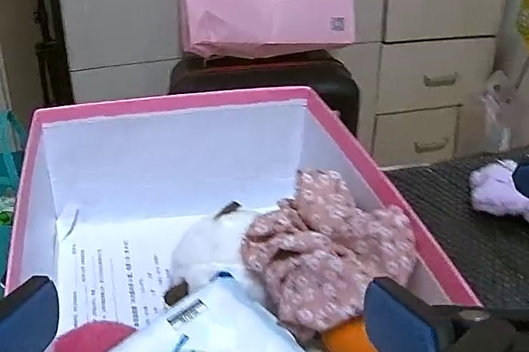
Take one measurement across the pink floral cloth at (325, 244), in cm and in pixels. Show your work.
Actual size ≈ 7.4 cm
Edge pixels: (265, 285), (381, 208)
Size in the image = √((381 − 265)² + (285 − 208)²) = 139 px
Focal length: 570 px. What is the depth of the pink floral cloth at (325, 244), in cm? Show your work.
Depth = focal length × actual size / size in the image = 570 × 7.4 / 139 = 30.3 cm
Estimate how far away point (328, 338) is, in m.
0.29
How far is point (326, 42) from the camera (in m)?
1.02
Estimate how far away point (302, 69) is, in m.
1.04
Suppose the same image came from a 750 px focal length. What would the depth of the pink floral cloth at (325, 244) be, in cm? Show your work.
Depth = focal length × actual size / size in the image = 750 × 7.4 / 139 = 39.9 cm
